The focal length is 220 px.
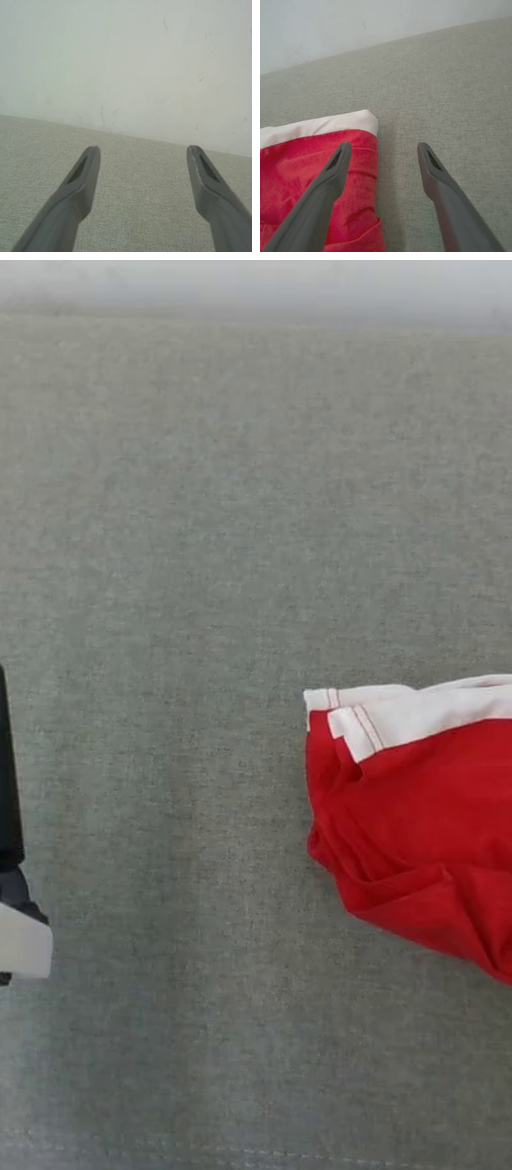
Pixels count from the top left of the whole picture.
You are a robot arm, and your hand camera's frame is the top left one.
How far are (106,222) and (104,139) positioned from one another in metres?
0.20

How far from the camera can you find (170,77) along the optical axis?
0.55 m

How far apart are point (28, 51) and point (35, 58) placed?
0.87 inches

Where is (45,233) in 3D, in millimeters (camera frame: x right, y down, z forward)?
(-23, 30, 63)

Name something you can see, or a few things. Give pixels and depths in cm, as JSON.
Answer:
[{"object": "pale wall", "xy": [152, 31], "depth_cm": 51.3}]

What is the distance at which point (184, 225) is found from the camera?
0.25m

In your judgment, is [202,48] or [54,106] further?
[54,106]

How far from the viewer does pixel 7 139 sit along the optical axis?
1.278 ft

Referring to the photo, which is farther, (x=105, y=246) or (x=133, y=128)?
(x=133, y=128)

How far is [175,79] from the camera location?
55.3cm

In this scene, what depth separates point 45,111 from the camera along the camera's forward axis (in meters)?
0.64

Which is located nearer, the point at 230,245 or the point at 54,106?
the point at 230,245

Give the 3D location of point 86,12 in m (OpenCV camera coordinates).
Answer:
(-0.086, -0.254, 0.515)

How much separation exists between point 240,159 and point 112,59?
372mm

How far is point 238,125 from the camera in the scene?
584 millimetres

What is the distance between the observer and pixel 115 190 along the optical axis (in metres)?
0.29

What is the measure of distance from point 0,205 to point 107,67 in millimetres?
395

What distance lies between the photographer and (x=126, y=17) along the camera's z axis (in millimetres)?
508
